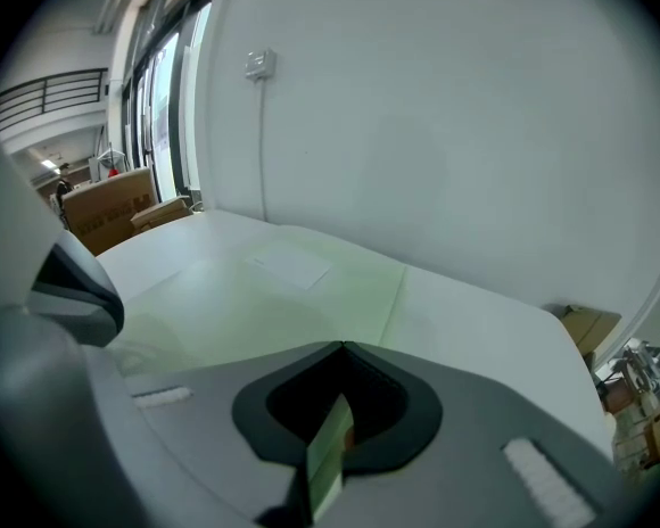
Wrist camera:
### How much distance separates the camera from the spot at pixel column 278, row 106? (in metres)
0.379 m or so.

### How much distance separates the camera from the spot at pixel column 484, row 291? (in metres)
0.294 m or so.

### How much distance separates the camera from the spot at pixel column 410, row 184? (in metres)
0.358 m or so.

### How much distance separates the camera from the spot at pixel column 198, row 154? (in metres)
0.547 m or so.

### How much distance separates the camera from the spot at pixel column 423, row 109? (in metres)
0.262 m or so.

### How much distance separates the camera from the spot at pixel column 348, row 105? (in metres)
0.320 m or so.

